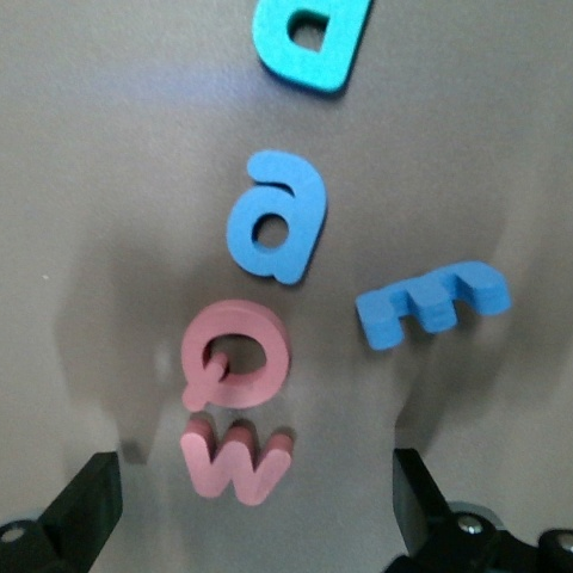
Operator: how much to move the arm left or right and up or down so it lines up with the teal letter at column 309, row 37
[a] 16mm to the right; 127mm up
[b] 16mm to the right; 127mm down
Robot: a
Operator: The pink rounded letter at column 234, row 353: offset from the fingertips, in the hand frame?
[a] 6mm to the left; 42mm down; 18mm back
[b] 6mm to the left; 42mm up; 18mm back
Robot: b
